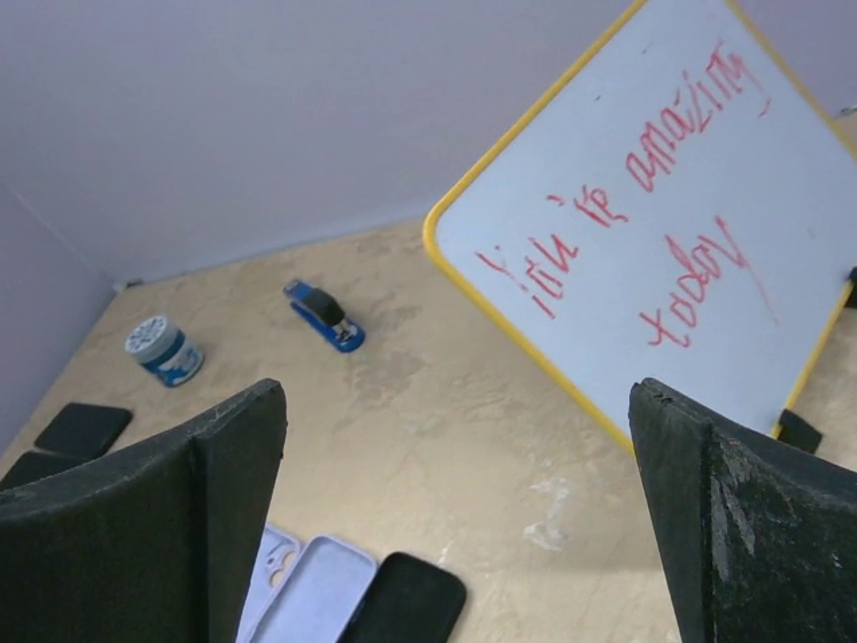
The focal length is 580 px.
The black phone case at (415, 596) lies roughly 34 cm from the fingertips.
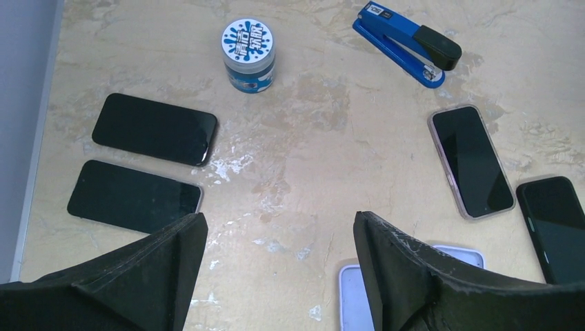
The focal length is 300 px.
The blue jar at (246, 38) lies roughly 26 cm from the fingertips.
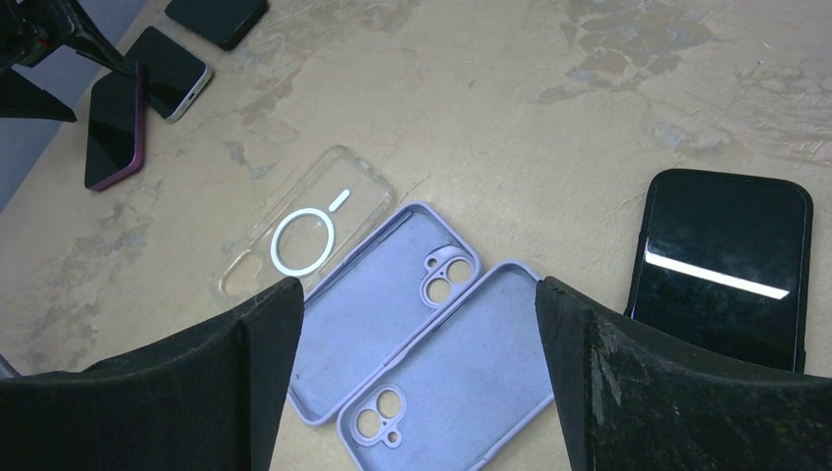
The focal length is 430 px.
The black phone case at (802, 340) lies roughly 19 cm from the fingertips.
